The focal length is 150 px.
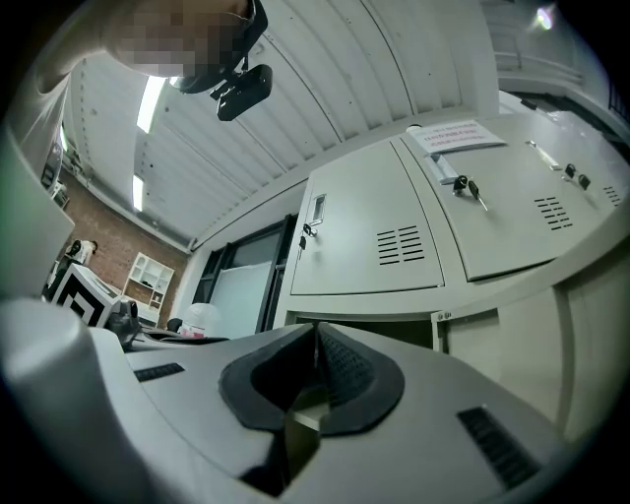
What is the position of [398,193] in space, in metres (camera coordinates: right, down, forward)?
(0.157, -0.112, 0.257)

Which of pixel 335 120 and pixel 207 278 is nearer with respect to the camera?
pixel 335 120

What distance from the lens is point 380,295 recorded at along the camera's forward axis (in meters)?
0.20

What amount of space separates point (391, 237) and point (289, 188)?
1544 mm

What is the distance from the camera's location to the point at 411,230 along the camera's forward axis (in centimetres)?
21.2

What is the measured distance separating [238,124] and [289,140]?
1.837ft

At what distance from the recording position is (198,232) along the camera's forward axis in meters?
3.04

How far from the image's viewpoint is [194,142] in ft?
4.06

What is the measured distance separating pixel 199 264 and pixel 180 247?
958mm

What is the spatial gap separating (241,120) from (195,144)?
738 millimetres

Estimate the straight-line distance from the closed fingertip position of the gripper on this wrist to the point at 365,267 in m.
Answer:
0.15

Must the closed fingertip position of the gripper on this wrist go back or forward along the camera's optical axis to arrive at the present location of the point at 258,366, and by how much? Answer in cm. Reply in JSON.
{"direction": "back", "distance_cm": 5.7}

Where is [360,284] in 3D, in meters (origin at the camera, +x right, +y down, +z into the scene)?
(0.068, 0.052, 0.222)

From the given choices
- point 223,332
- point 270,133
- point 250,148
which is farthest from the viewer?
point 223,332

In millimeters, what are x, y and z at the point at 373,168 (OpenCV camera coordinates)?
(142, -206, 330)

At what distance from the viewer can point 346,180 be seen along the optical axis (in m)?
0.37

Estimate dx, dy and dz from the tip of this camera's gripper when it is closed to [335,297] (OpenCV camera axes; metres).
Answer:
(0.037, 0.023, 0.129)

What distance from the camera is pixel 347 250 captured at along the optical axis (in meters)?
0.27

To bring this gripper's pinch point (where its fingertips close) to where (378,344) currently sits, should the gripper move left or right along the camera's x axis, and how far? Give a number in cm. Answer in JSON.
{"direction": "right", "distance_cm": 4.0}

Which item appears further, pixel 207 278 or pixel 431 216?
pixel 207 278

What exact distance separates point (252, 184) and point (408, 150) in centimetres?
197.5

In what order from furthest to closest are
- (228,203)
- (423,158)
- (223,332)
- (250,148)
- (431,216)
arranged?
(228,203) → (223,332) → (250,148) → (423,158) → (431,216)

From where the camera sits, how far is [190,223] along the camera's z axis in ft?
9.00

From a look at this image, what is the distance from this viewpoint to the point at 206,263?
10.008 ft

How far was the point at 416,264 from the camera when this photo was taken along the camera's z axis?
0.19 metres

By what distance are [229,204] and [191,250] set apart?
2.46 m
